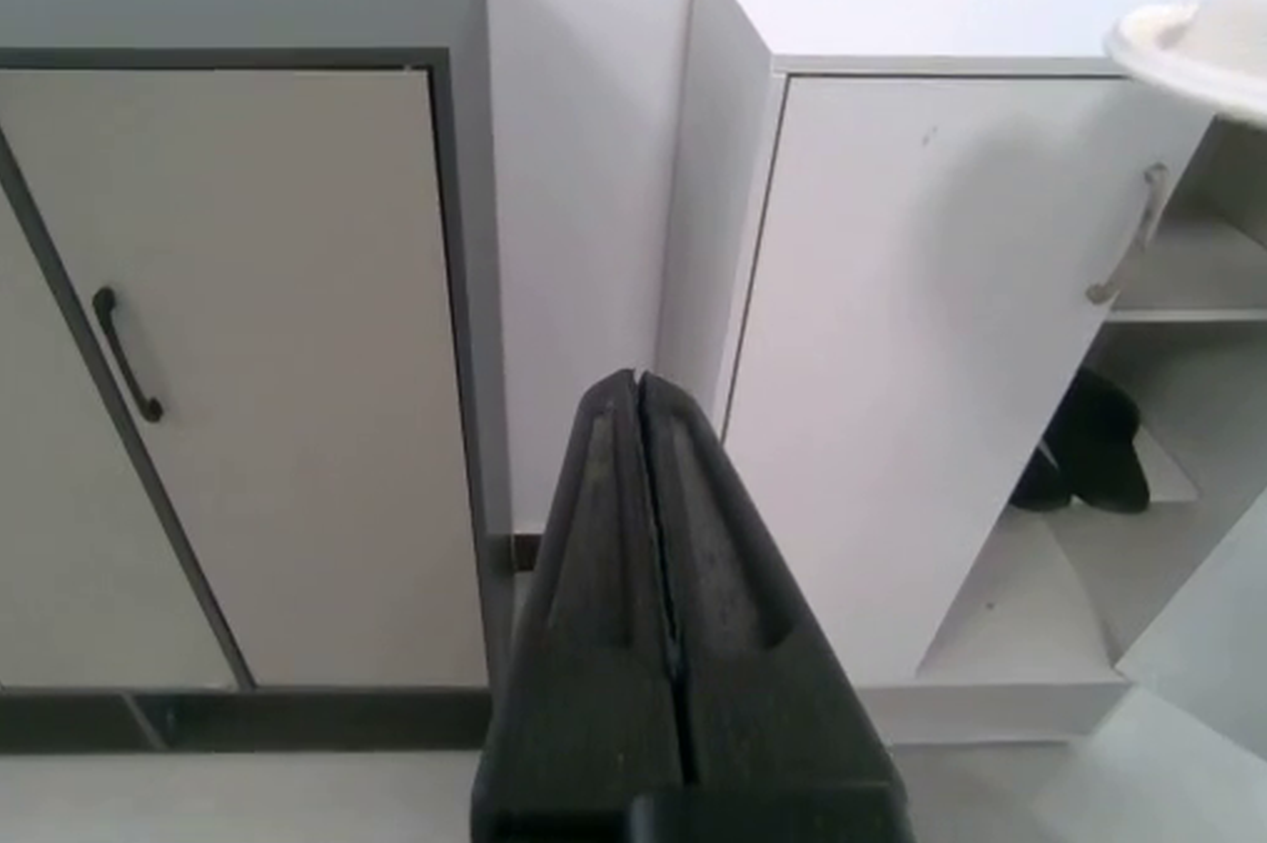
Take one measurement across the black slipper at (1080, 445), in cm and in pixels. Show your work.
True size ≈ 8.2 cm
Endpoints: (1051, 449), (1133, 438)
Size in the image = √((1133 - 1051)² + (449 - 438)²) = 83 px
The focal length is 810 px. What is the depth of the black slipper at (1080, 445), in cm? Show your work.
Distance = focal length × true size / size in the image = 810 × 8.2 / 83 = 80.0 cm
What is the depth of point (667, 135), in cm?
74.8
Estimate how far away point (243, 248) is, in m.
0.506
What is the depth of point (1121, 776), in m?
0.944
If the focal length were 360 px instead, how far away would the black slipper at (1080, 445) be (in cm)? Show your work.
Distance = focal length × true size / size in the image = 360 × 8.2 / 83 = 35.6 cm
